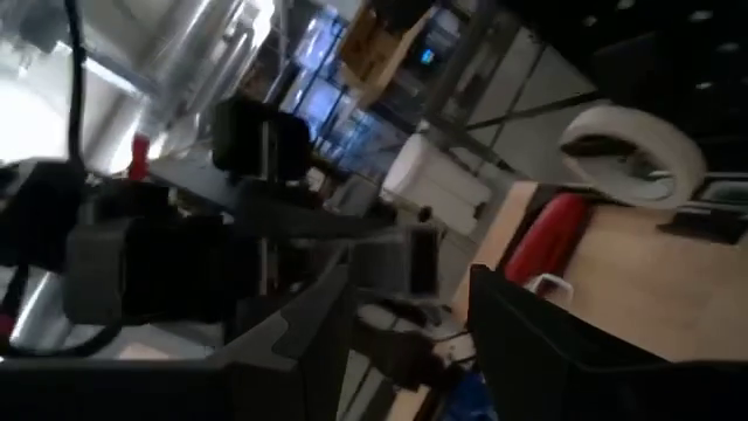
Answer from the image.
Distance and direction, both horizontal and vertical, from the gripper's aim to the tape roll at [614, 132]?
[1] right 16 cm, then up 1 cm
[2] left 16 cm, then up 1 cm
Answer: [1]
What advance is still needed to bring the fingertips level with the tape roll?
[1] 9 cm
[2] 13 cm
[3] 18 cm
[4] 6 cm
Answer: [3]
